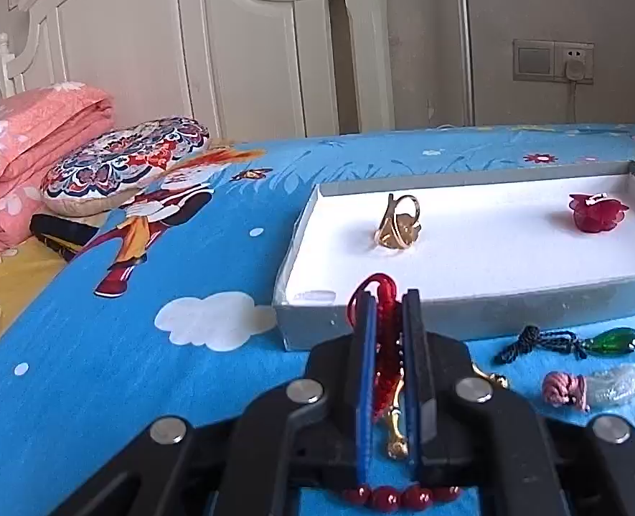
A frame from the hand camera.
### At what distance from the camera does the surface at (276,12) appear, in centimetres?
around 85.8 cm

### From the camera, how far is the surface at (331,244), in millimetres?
around 329 mm

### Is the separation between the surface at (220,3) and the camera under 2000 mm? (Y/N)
Y

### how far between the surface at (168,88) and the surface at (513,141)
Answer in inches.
around 35.7 in

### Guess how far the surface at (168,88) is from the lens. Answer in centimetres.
around 106.1 cm

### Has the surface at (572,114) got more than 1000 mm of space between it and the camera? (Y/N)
N

